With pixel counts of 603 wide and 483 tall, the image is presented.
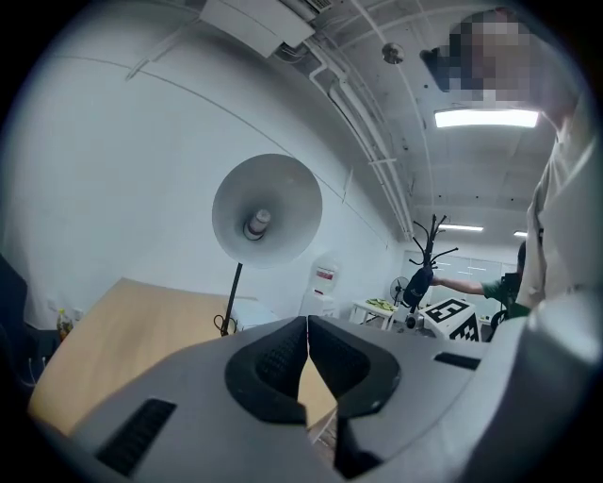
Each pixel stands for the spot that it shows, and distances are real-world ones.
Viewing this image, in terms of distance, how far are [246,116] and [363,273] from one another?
9.641 feet

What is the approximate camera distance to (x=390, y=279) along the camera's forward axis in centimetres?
431.0

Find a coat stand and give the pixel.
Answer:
[429, 254]

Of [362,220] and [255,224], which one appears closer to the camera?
[255,224]

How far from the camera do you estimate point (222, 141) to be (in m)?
0.870

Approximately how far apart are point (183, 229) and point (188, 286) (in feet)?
1.296

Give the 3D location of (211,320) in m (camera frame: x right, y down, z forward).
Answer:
(-0.480, 0.400, 0.611)

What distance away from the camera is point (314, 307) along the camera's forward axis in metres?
1.448

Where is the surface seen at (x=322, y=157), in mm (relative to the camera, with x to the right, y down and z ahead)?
(240, -1098, 1632)

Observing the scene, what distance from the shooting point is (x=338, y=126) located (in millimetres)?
1828

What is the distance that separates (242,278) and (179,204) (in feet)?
2.384

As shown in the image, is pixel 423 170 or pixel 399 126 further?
pixel 423 170

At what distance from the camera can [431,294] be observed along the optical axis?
3339 mm

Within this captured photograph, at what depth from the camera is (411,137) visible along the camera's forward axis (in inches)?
77.07

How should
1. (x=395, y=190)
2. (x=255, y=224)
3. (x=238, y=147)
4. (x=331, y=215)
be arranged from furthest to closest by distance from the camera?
(x=395, y=190)
(x=331, y=215)
(x=238, y=147)
(x=255, y=224)

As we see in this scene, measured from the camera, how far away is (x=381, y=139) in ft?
4.505

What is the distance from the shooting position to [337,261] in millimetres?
1565

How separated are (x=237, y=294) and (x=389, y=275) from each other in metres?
4.664
